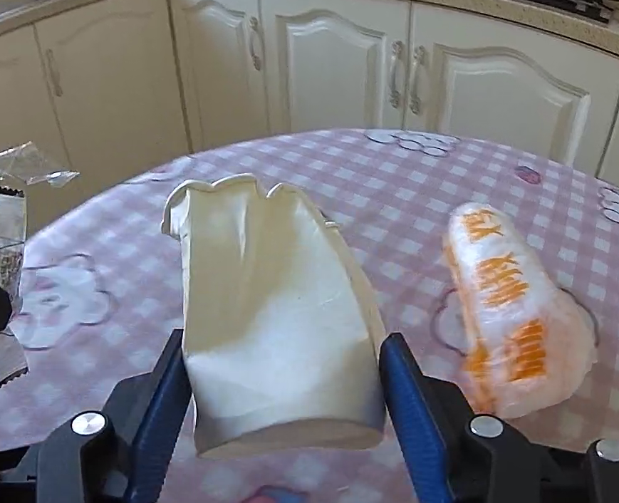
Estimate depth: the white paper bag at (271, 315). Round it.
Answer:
12 cm
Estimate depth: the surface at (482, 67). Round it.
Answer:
68 cm
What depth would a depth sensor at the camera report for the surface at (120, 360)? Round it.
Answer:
20 cm
